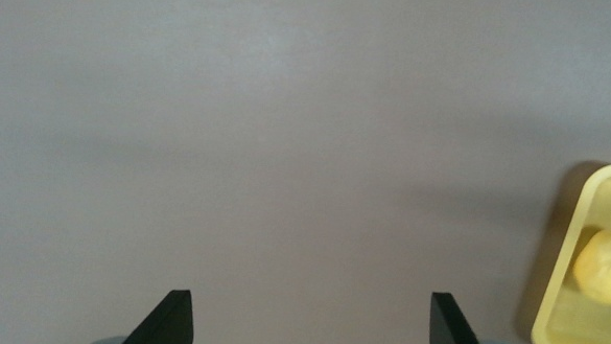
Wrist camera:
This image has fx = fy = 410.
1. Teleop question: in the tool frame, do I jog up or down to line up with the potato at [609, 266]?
Down.
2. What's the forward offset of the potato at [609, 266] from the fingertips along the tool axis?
About 293 mm.
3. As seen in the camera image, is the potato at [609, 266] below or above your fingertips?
Above.
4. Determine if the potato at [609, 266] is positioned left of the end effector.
no
